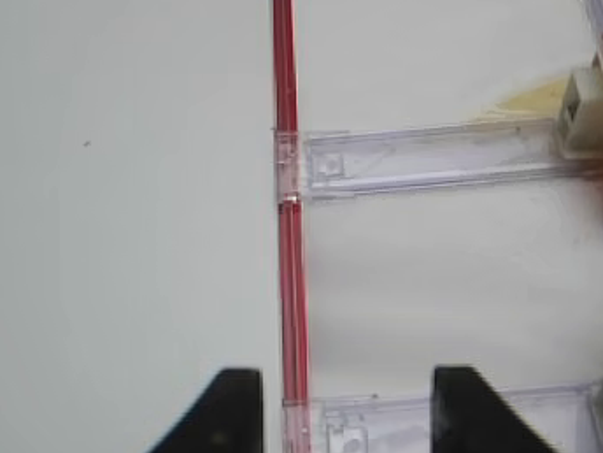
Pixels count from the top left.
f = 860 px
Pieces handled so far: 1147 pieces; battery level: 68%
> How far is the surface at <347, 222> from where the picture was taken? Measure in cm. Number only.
38.8
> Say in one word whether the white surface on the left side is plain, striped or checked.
Plain
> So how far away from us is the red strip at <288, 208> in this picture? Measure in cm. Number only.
39.5
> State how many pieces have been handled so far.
So far, 1147 pieces have been handled.
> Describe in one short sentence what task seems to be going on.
A gripper seems to be approaching an assembly of clear plastic and red parts on a white surface, perhaps to handle it.
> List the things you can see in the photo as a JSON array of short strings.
["white surface", "red strip", "clear plastic pieces", "beige block", "black gripper fingers"]
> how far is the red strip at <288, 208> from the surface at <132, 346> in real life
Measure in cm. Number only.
9.3
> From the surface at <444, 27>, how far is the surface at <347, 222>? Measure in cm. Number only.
13.2
